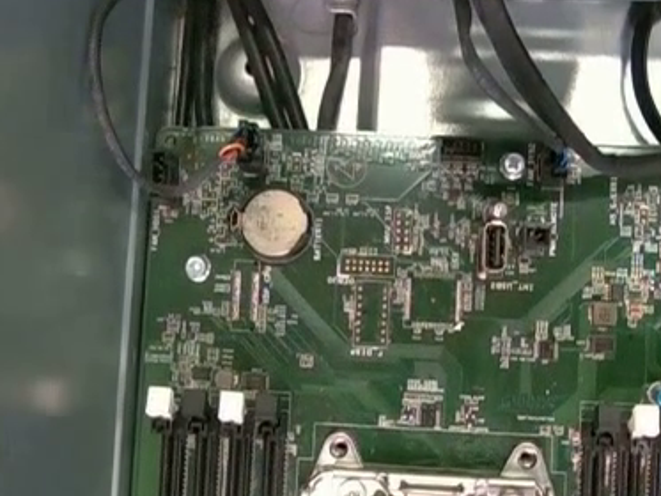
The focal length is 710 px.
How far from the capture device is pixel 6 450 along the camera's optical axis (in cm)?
15.3

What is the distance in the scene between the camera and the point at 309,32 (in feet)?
0.802

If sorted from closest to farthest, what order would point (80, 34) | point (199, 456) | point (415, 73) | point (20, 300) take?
1. point (20, 300)
2. point (80, 34)
3. point (199, 456)
4. point (415, 73)

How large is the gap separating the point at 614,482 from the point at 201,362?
0.418ft

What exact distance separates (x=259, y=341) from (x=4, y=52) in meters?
0.102

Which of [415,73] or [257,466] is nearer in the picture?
[257,466]

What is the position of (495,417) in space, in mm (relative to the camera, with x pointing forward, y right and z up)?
(203, 49, -50)

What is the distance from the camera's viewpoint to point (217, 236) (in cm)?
22.0

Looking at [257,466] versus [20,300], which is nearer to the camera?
[20,300]

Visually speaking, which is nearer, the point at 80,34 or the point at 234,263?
the point at 80,34

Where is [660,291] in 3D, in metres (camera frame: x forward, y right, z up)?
(0.203, 0.099, -0.013)

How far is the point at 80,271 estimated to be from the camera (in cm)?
18.6

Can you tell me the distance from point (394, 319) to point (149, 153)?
90 millimetres

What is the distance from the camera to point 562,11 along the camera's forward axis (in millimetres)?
233

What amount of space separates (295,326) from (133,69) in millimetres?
89

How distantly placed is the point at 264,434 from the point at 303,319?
0.119 feet

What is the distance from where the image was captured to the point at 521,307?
0.207 metres

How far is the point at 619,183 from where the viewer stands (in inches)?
8.24

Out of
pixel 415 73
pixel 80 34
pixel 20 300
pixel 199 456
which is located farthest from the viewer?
pixel 415 73

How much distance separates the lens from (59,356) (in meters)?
0.175

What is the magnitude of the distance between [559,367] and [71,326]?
13.6cm

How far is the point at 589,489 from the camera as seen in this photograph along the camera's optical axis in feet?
0.637

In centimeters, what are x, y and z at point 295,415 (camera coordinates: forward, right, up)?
(20.9, -1.1, -5.0)
